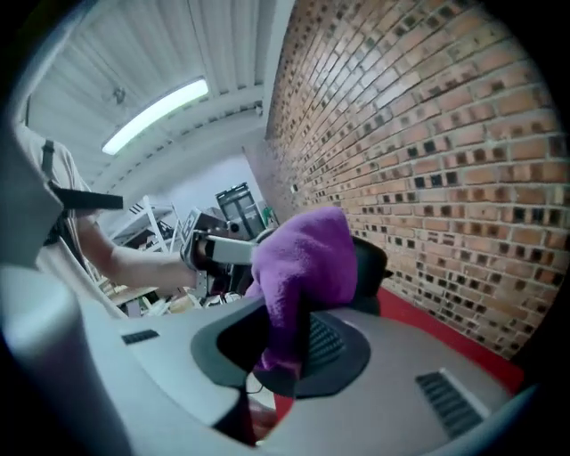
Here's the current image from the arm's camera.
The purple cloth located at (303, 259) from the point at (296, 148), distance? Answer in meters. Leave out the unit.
1.49
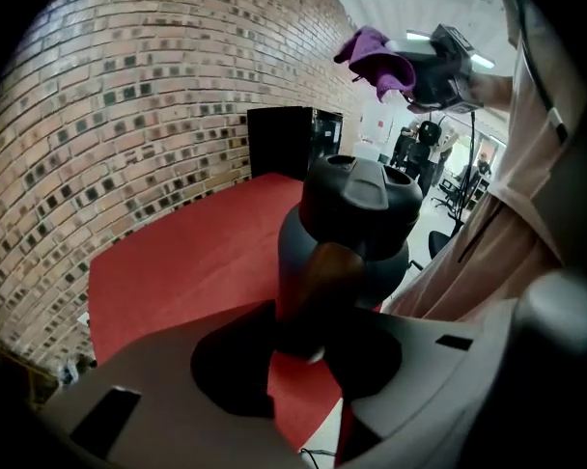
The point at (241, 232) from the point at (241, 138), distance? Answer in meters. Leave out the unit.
0.66
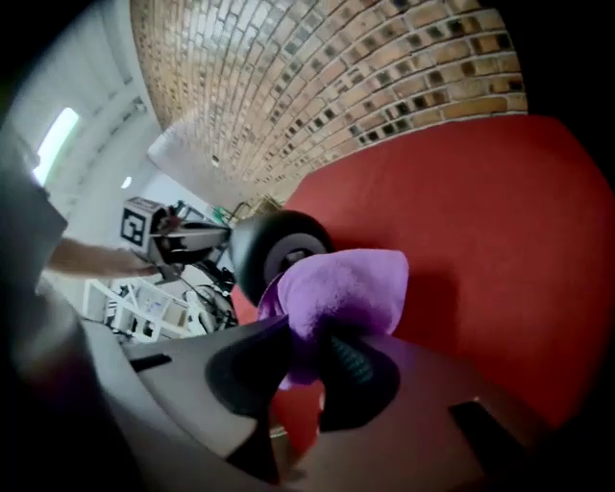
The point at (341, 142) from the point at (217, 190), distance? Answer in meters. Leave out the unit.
3.05
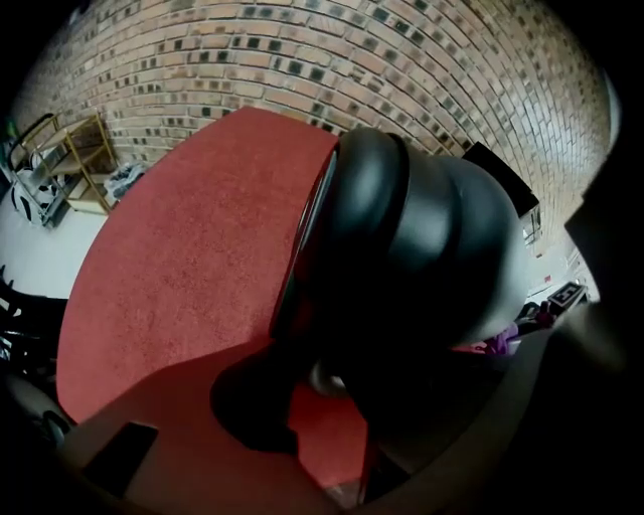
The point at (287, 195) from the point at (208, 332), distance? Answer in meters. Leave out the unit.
0.16
